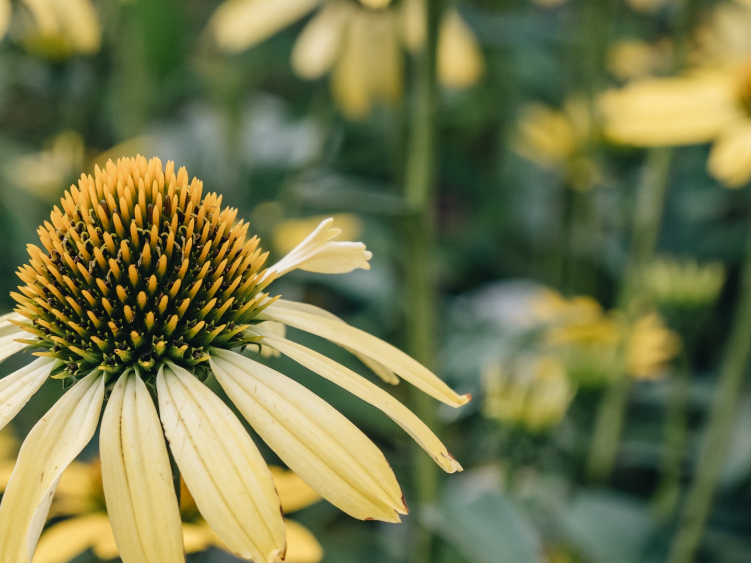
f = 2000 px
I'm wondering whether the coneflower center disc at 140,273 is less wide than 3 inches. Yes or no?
Yes.
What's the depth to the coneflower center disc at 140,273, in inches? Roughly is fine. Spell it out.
Eleven inches.
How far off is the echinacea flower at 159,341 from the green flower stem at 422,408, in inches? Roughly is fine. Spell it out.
Five inches.
